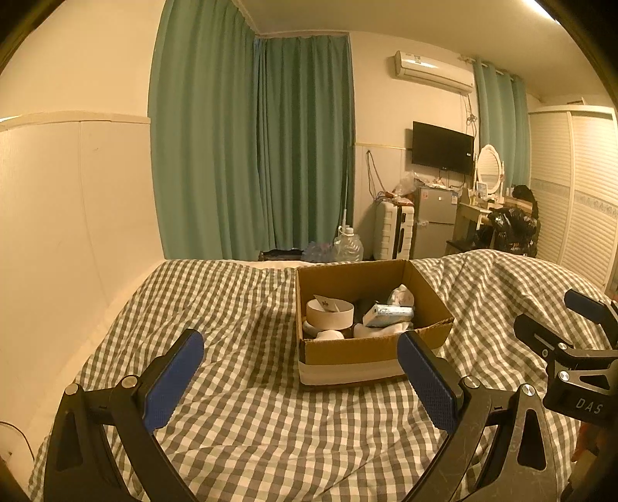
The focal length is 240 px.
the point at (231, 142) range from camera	147.7 cm
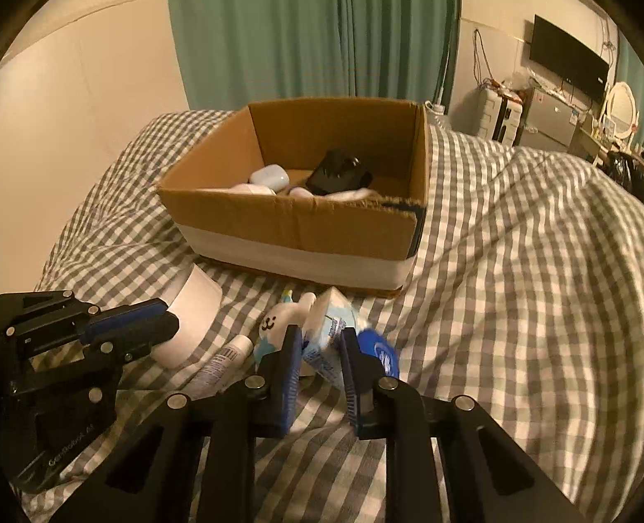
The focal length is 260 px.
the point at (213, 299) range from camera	16.3 cm
